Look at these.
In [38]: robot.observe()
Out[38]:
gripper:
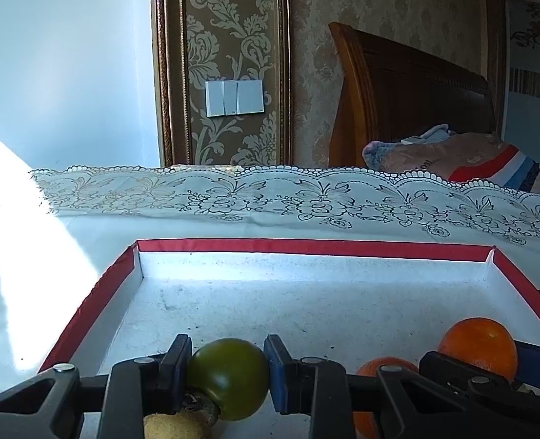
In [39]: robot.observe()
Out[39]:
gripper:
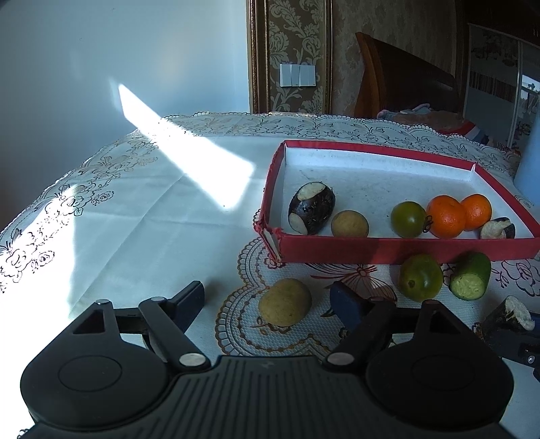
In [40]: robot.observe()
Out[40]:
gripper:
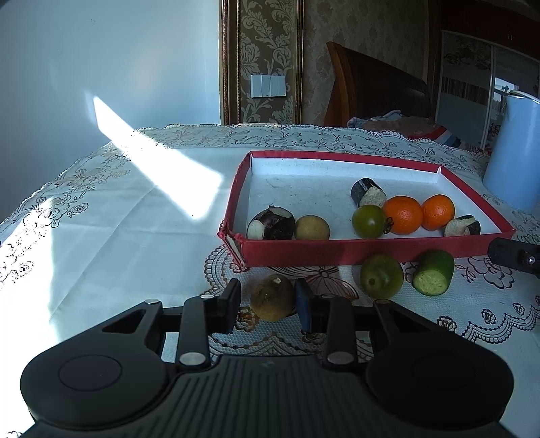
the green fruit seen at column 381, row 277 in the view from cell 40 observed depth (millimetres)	160
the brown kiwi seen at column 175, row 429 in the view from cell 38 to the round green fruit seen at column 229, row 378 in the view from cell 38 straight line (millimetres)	49
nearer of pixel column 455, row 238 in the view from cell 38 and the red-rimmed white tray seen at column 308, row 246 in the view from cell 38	red-rimmed white tray seen at column 308, row 246 in the view from cell 38
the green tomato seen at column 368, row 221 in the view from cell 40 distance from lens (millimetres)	212
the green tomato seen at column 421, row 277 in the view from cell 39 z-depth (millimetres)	141
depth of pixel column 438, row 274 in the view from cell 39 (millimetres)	140
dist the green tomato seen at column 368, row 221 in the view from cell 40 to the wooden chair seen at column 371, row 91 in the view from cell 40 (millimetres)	1369
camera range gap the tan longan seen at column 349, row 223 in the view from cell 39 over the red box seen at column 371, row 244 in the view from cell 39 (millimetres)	25
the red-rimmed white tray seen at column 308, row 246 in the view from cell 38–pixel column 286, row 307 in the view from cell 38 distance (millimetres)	52
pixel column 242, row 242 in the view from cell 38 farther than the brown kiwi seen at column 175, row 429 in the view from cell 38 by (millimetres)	150
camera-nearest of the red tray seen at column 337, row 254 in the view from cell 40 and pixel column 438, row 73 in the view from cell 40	red tray seen at column 337, row 254 in the view from cell 40
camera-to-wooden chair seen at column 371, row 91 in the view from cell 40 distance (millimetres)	1225
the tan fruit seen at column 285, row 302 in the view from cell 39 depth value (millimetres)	135
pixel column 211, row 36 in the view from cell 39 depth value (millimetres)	641
